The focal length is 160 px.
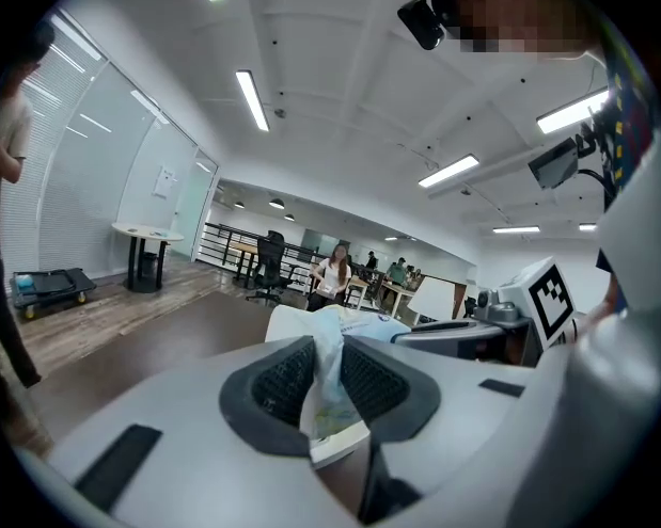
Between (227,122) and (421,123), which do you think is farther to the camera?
(227,122)

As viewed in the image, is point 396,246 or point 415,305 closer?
point 415,305

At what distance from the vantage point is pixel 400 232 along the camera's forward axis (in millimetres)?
3892

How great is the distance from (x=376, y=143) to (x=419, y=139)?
2.895 ft

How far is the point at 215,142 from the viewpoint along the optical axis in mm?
2391

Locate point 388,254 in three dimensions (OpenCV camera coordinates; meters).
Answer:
(2.065, -0.339, 5.584)

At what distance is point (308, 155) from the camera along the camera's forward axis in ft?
11.22

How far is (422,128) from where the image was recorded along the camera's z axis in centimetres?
210.4

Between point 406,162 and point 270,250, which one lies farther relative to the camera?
point 406,162

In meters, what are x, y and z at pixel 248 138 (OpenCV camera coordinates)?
(-2.065, -3.180, 3.140)

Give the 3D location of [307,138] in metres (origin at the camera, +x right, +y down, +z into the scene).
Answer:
(-0.539, -2.956, 3.158)

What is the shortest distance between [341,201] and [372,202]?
78.2 cm

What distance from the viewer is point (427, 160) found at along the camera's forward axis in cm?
210.2

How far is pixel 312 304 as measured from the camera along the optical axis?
1890 mm

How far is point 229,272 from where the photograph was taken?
3272 millimetres

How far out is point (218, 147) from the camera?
2.56 m

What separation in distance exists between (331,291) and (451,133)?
130.54 inches

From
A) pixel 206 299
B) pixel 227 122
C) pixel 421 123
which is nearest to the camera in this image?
pixel 206 299

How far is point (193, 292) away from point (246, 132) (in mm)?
3725

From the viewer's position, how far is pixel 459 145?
2049 mm

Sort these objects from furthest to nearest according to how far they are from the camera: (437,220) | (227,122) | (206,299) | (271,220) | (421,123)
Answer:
(271,220), (437,220), (227,122), (421,123), (206,299)

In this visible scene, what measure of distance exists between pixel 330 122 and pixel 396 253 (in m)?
4.56

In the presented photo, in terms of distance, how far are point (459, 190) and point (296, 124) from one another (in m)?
4.10
